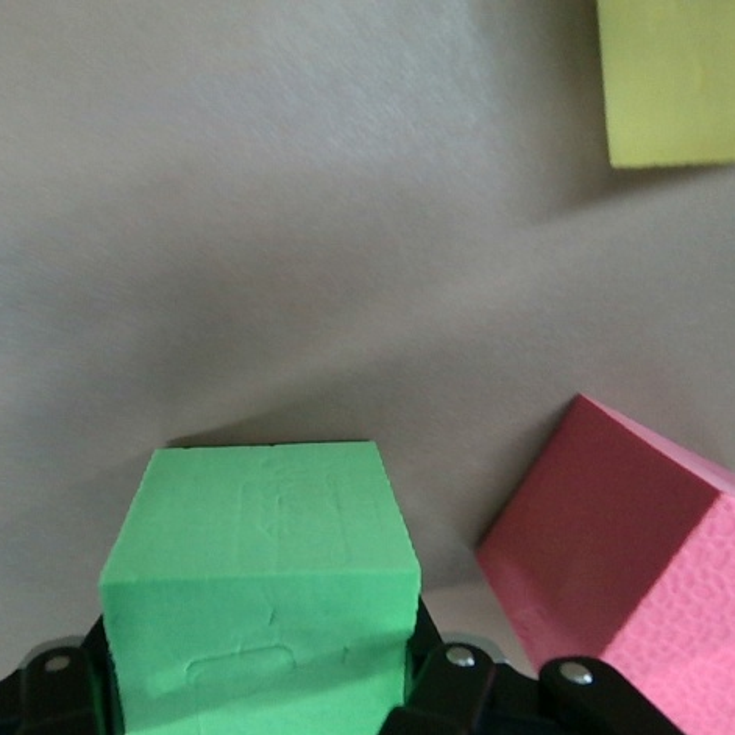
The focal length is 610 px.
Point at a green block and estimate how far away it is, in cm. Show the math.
Pixel: (262, 573)
Opposite edges: (102, 596), (417, 596)
Size in the image = 417 - 102 = 315 px
Actual size ≈ 5.8 cm
Distance from the camera = focal length * actual size / size in the image = 610 * 5.8 / 315 = 11.2 cm
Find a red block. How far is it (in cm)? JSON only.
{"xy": [634, 554], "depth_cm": 13.2}
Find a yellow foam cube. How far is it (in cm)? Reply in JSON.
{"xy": [703, 74], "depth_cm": 11.4}
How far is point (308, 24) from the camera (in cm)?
13.9
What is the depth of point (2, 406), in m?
0.17
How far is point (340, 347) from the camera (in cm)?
16.4
